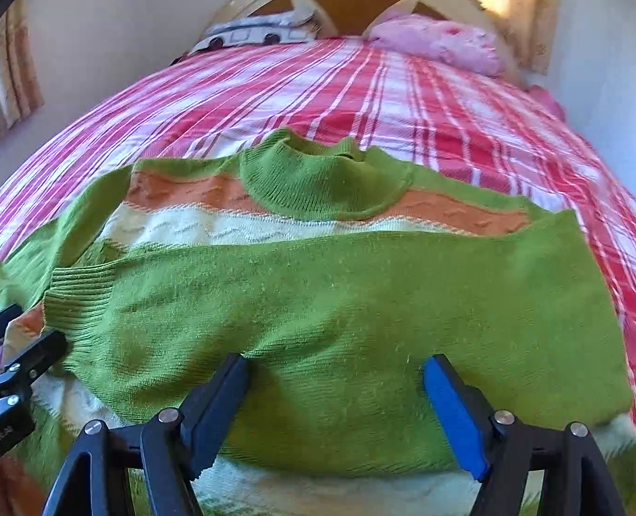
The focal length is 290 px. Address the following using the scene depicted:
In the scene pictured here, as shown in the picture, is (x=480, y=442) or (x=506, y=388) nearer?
(x=480, y=442)

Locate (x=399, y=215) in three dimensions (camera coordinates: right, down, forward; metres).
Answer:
(0.053, -0.028, 0.180)

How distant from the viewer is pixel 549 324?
0.111 m

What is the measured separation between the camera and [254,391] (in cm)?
10.6

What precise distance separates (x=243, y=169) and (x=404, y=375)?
0.189 meters

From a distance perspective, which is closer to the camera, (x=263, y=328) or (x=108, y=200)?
(x=263, y=328)

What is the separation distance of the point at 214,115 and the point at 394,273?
331 mm

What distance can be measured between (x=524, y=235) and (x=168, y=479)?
0.224 metres

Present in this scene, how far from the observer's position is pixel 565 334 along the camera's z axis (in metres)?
0.105

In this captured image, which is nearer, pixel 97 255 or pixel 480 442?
pixel 480 442

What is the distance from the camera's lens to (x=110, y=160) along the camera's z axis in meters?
0.274

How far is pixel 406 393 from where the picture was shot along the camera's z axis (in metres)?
0.099

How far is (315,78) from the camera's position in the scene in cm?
46.4

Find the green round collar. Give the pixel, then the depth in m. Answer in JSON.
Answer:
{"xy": [323, 180], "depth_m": 0.184}

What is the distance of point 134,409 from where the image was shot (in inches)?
3.74

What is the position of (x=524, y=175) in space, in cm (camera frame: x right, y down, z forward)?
(22.9, -9.9, 25.2)

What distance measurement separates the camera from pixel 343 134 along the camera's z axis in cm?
27.3

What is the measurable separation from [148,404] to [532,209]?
0.964ft
